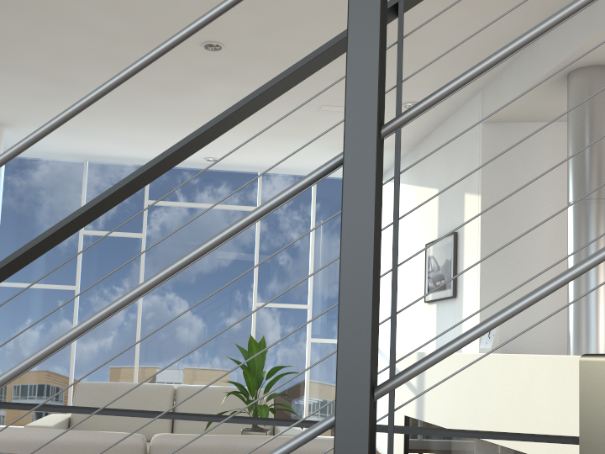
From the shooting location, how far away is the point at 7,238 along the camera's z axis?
250 inches

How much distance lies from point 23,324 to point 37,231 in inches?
32.0

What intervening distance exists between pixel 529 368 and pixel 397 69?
2.18 metres

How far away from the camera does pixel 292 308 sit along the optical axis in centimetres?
664

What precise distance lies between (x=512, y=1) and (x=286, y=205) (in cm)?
360

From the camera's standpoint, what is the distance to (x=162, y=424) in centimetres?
453

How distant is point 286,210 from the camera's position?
22.2 feet

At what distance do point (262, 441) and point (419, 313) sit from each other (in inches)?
136

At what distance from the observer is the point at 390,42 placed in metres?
3.90

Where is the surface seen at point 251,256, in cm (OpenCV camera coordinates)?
(-46, 26, 666)

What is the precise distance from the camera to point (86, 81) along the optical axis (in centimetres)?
455

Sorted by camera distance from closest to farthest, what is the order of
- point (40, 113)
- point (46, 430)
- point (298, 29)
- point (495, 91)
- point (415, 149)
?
point (46, 430) → point (298, 29) → point (495, 91) → point (40, 113) → point (415, 149)

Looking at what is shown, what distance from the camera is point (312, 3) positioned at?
350 cm

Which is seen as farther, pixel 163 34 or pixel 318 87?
pixel 318 87

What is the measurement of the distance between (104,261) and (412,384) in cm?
320

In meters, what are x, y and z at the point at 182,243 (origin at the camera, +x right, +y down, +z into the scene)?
(-1.07, 0.15, 6.58)

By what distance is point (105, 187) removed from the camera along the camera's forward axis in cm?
655

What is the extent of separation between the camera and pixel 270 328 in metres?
6.58

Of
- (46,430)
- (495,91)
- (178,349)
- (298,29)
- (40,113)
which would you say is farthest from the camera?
(178,349)

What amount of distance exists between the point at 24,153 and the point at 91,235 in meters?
0.89

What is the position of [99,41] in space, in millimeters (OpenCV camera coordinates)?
(-1078, -982, 3963)

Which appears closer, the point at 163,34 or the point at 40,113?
the point at 163,34

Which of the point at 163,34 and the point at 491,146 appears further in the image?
the point at 491,146
